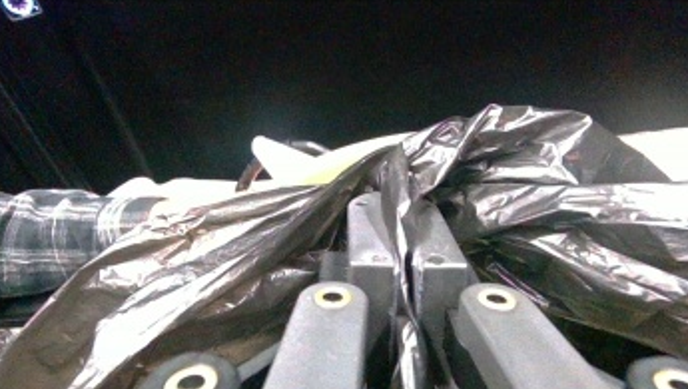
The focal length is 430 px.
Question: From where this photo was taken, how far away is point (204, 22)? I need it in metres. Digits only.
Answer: 1.038

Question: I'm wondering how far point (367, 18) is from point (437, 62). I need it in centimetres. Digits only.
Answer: 20.9

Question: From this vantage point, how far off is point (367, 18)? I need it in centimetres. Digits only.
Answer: 102.2

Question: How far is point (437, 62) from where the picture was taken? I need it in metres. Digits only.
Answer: 1.090

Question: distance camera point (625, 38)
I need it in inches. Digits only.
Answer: 41.8

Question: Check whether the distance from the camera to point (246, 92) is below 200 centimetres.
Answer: Yep

